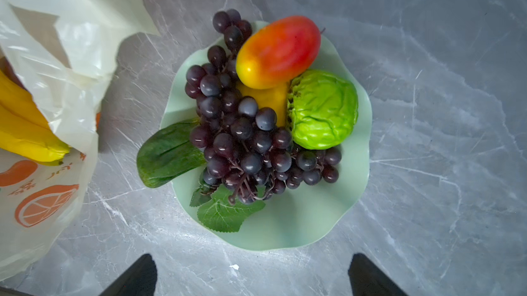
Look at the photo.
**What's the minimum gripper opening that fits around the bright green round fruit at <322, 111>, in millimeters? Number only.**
60

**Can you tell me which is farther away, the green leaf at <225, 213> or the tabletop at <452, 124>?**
tabletop

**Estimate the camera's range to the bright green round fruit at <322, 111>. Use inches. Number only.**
7.1

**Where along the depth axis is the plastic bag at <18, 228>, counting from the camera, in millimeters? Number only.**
205

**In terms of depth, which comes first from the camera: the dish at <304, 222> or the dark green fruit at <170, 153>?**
dark green fruit

